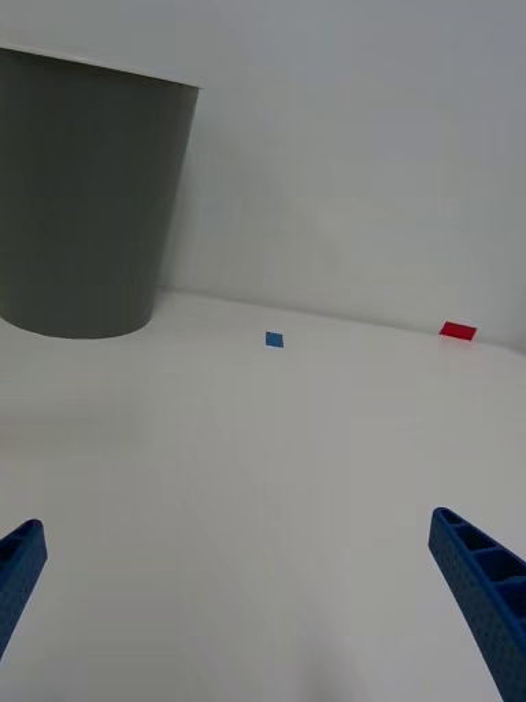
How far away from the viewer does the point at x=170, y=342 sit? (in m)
0.529 metres

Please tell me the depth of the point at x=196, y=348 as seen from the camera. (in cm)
52.7 centimetres

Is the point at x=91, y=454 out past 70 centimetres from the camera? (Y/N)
N

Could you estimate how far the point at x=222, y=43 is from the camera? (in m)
0.557 metres

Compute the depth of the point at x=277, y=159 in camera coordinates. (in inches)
24.0 inches

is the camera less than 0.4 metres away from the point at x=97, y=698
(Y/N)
Y

